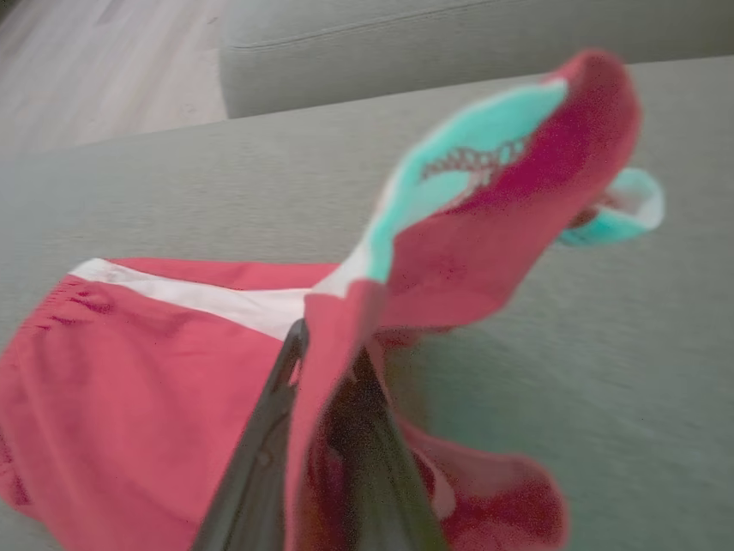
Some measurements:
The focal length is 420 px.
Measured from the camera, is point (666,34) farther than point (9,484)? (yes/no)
yes
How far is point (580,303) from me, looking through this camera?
approx. 7.5 inches
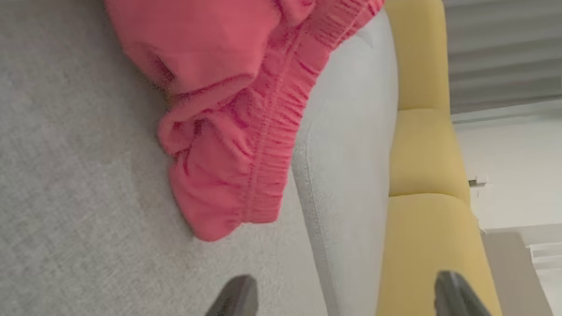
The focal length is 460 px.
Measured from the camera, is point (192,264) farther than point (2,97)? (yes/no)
yes
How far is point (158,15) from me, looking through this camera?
approx. 6.7 inches
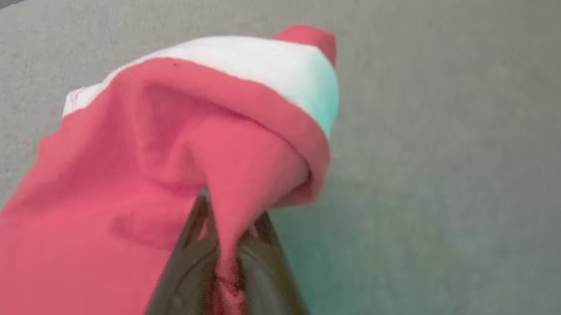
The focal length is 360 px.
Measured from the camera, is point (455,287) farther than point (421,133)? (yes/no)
no
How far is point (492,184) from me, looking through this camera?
approx. 6.6 inches
